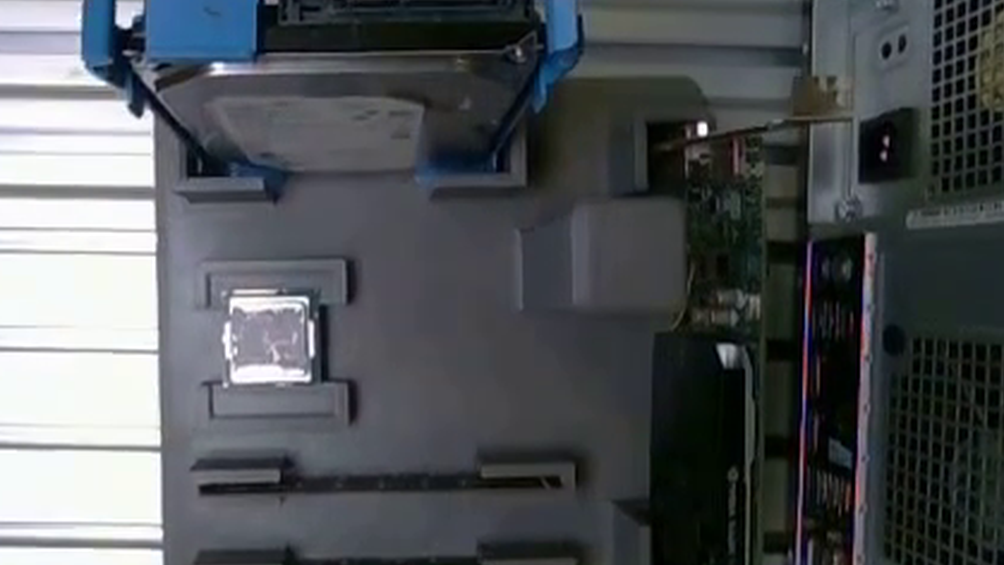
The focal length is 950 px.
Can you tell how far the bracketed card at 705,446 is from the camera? Around 30.9 cm.
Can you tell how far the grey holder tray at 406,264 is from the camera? Around 37.1 cm.
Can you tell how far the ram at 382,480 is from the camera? Around 37.1 cm.
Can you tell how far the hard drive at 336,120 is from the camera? Around 27.6 cm.
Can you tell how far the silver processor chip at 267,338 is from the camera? Around 36.0 cm.
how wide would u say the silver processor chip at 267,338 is Around 3.5 cm.
